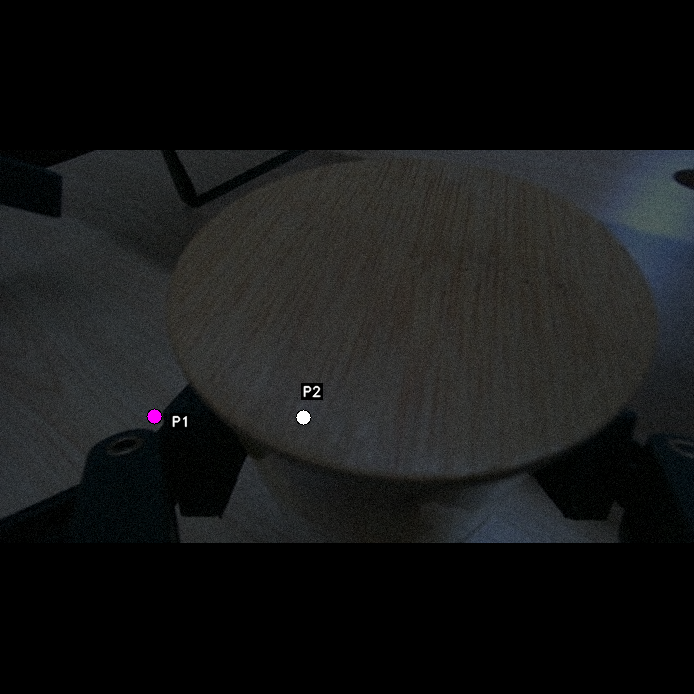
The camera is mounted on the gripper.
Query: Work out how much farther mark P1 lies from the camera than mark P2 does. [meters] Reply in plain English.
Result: Looks like 0.119 meters.
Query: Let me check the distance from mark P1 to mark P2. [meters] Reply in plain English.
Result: They're about 0.148 meters apart.
